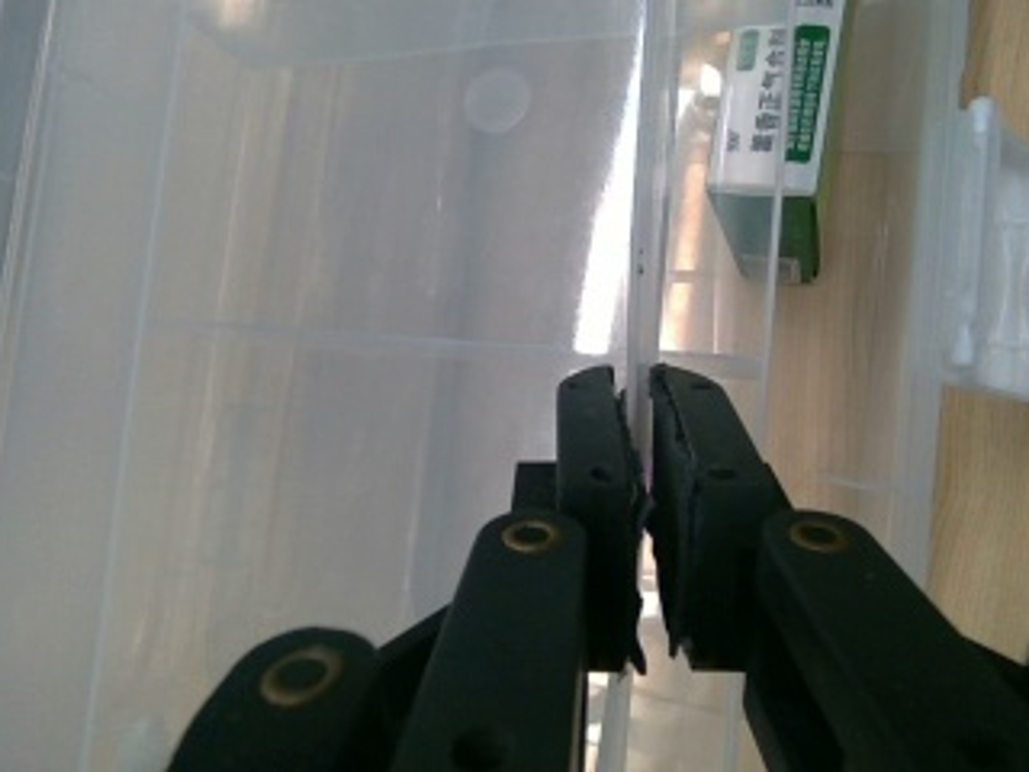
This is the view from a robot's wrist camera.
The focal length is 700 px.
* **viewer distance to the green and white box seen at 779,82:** 6.9 inches
